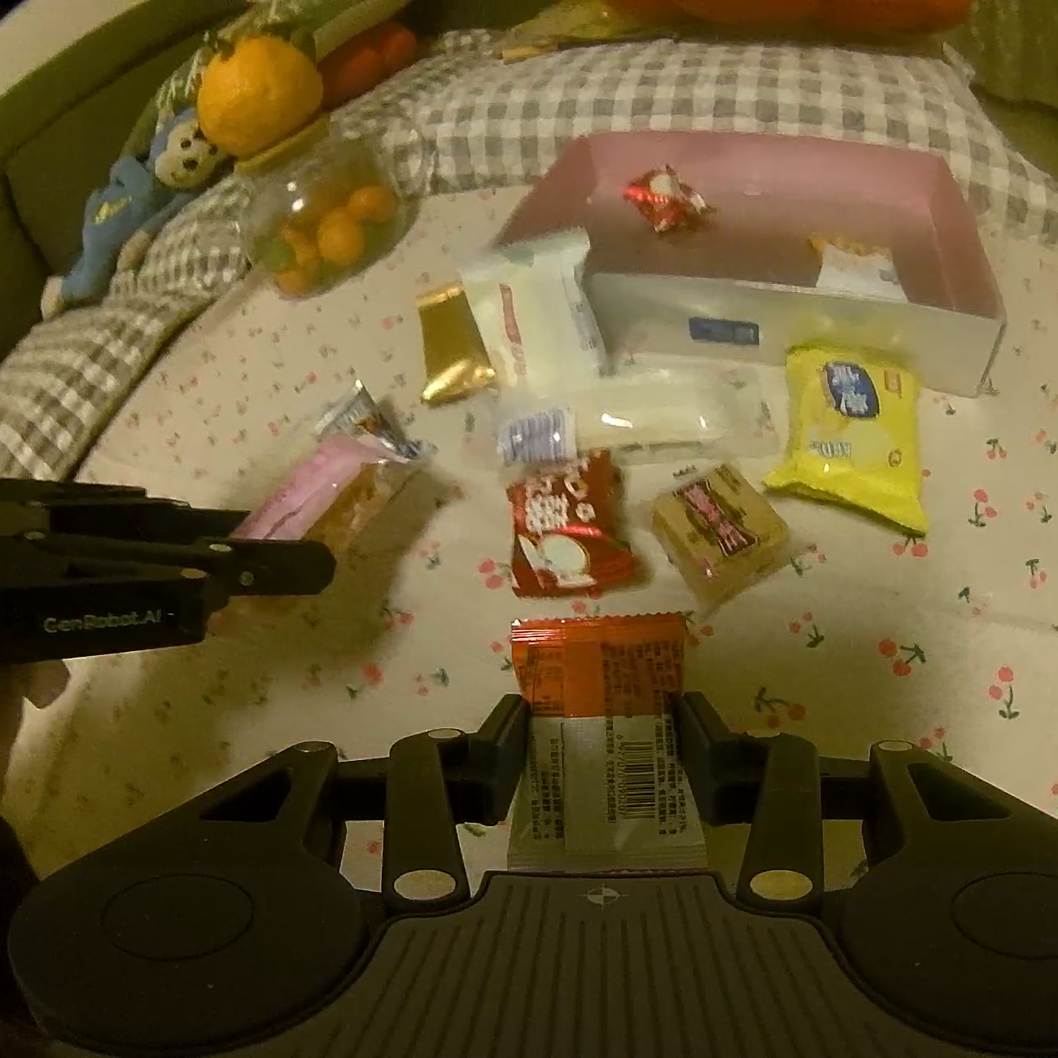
**Question:** With x set to the red packet at 569,548's center column, would img[:, x:] contain the yellow packet at 854,435's center?
**Answer:** Yes.

**Question:** In which direction, left or right, would the yellow packet at 854,435 travel across the frame if it were taken away from the middle?
**Answer:** Right.

**Question:** If a depth cutoff kept only the closer of the yellow packet at 854,435 and the orange packet at 587,666, would the yellow packet at 854,435 be kept?
**Answer:** No.

